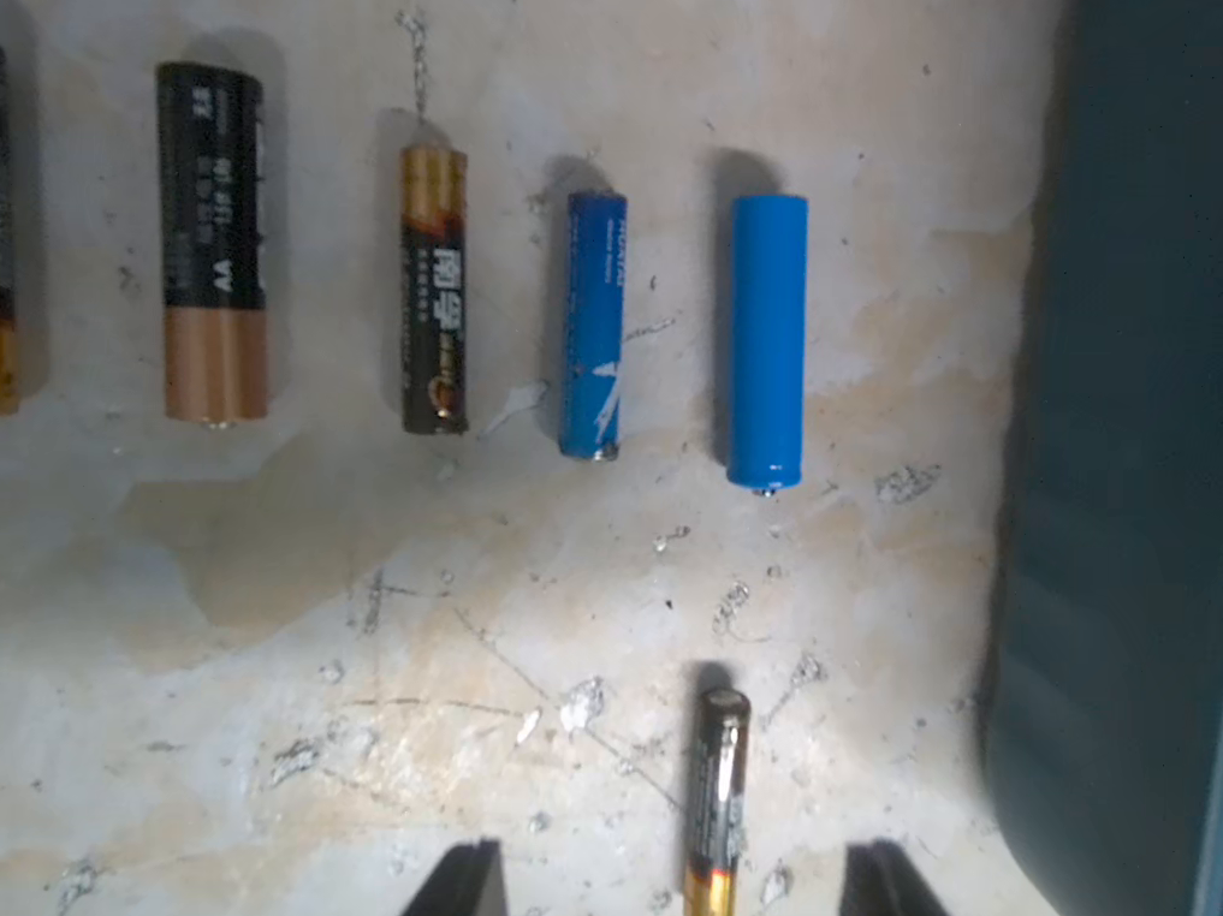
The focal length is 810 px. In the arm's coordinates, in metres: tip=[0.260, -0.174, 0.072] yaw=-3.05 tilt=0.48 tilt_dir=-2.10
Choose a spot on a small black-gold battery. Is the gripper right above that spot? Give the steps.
Small black-gold battery: at (719, 797)
Spot straight below the gripper: (605, 680)
Error right in the image ≈ 0.020 m
Error up in the image ≈ -0.021 m
Image right, in the arm's axes = (cos(yaw), sin(yaw)) = (cos(-3.05), sin(-3.05)) = (-0.996, -0.091)
Image up, in the arm's axes = (-sin(yaw), cos(yaw)) = (0.091, -0.996)
Move = error right × image right + error up × image up = 0.020 × (-0.996, -0.091) + (-0.021) × (0.091, -0.996) = (-0.022, 0.019) m
New position = tip + move = (0.260, -0.174) + (-0.022, 0.019) = (0.238, -0.155) m
Length of the move = √((-0.022)² + 0.019²) = 0.029 m
Lined up (within 0.02 m)? 0.029 ≥ 0.02, so no
